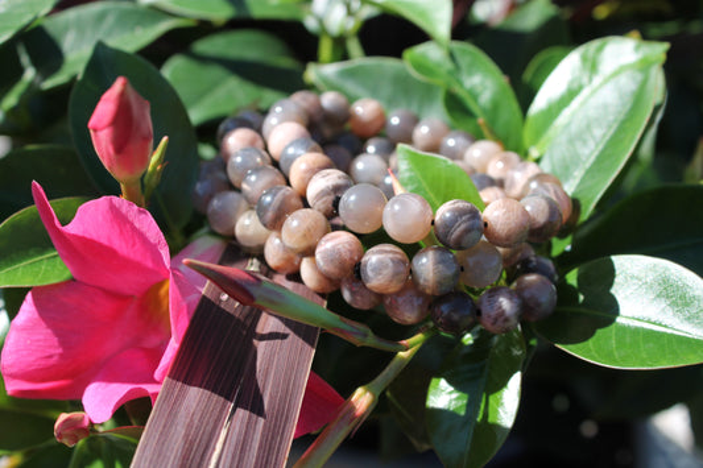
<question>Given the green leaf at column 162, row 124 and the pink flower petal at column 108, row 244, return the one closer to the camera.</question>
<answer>the pink flower petal</answer>
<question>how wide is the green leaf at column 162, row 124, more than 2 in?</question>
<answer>no</answer>
